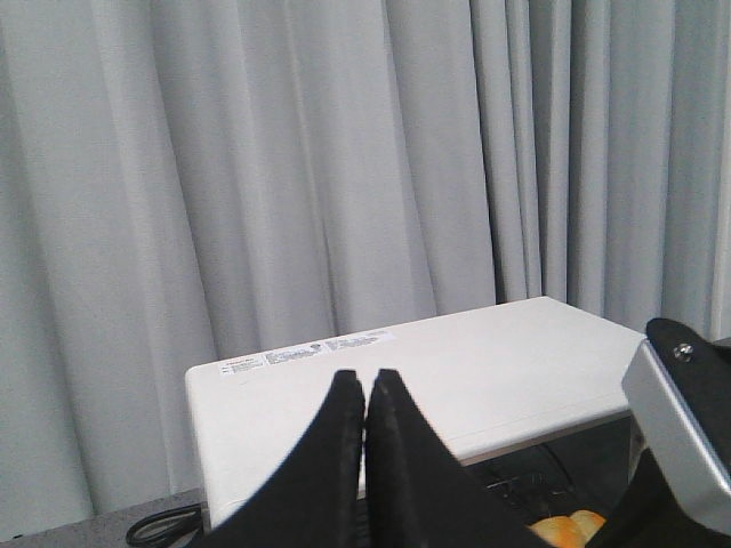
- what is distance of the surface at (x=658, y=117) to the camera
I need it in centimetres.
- 81.8 cm
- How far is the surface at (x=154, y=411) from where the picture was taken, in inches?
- 24.4 in
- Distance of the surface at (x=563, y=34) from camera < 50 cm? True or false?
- false
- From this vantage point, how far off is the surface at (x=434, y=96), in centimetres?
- 69.7 cm
